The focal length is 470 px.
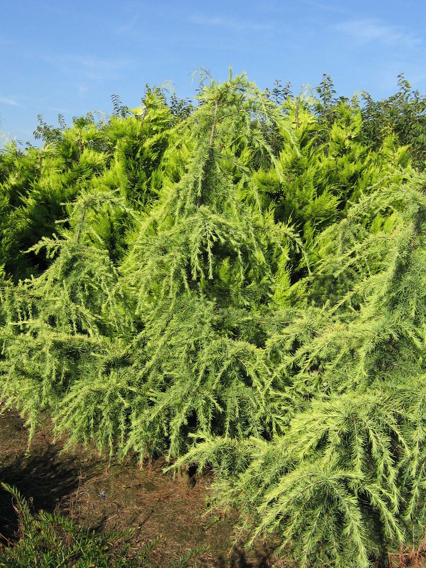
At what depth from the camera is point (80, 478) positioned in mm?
3396

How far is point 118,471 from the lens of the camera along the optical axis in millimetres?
3646

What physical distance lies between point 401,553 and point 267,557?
772mm

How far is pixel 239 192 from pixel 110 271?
159 centimetres

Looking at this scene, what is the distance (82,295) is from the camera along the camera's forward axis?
3682 mm

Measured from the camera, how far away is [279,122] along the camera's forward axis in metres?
3.06

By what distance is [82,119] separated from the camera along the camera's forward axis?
23.0ft

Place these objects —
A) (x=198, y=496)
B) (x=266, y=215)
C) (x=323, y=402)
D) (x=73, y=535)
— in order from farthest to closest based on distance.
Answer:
1. (x=266, y=215)
2. (x=198, y=496)
3. (x=323, y=402)
4. (x=73, y=535)

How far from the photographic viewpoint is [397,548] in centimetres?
273

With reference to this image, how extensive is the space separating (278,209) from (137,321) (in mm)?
2217

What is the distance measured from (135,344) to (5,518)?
140 cm

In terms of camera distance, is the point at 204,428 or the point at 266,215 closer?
the point at 204,428

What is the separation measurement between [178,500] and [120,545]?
649 mm

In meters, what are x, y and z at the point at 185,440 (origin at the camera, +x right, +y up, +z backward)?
(-0.20, -1.13, -3.42)

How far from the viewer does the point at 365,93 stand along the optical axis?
337 inches

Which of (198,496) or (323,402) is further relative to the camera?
(198,496)

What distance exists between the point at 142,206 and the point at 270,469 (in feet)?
10.9

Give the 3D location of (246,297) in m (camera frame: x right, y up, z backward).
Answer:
(0.26, -0.11, -3.63)

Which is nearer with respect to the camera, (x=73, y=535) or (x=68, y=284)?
(x=73, y=535)

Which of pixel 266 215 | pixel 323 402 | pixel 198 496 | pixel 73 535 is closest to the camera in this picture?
pixel 73 535

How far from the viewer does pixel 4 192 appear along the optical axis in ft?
19.4

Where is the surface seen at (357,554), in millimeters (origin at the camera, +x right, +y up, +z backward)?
(752, -1411, -2477)

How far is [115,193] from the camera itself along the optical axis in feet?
17.4
